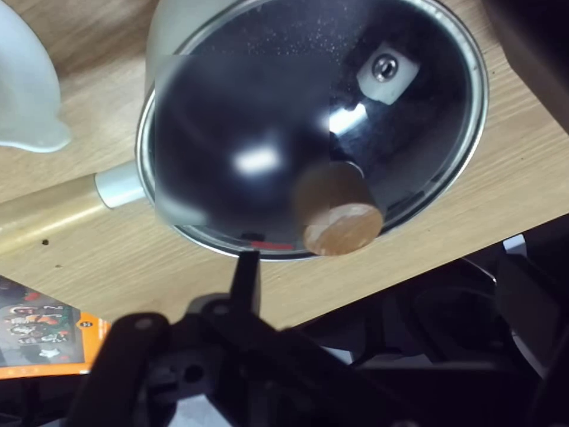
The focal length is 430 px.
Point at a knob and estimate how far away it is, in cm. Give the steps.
Position in the image: (343, 229)
Opposite edges: (323, 162), (349, 252)
Span in the image = sqrt((349 - 323)^2 + (252 - 162)^2) = 94 px
Actual span ≈ 4.1 cm
Depth = focal length * actual span / span in the image = 430 * 4.1 / 94 = 18.8 cm
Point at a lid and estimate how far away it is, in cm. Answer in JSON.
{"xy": [425, 136], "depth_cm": 21.1}
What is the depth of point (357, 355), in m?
1.300
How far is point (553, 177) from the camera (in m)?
0.417
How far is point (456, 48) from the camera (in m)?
0.177
